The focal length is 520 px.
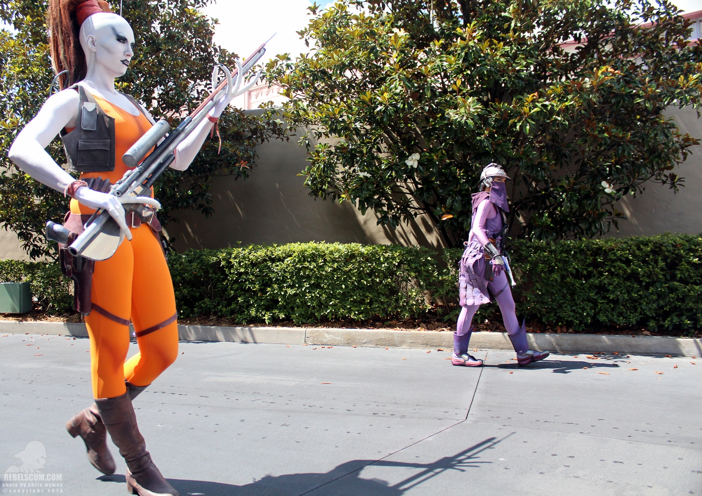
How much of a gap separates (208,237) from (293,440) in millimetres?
6835

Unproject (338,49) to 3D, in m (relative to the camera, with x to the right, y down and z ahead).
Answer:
(-0.16, -2.61, 6.90)

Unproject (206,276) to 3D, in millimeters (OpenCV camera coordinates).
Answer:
(-2070, 411, 7492)

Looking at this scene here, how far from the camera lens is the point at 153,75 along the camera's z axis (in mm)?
7762

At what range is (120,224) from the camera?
6.82 ft

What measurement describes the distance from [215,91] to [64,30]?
74 centimetres

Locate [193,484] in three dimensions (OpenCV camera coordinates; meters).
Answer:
(-0.78, 1.17, 2.61)

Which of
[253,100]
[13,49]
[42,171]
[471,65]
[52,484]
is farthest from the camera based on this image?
[253,100]

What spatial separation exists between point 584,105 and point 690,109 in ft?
8.65

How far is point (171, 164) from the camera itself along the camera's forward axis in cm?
271

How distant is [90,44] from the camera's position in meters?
2.48

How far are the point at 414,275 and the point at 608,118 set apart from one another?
3.07 metres

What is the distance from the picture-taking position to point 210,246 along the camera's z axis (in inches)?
374

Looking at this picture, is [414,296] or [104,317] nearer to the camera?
[104,317]

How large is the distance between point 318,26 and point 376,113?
1.74 m

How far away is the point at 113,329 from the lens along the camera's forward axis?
2307 mm

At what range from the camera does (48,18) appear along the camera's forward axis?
100 inches

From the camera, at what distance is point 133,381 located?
2488 millimetres

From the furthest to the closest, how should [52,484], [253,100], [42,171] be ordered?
[253,100]
[52,484]
[42,171]

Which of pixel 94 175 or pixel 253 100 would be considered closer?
pixel 94 175

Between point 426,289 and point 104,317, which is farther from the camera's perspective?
point 426,289

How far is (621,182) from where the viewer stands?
659cm

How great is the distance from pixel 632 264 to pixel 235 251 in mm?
4966
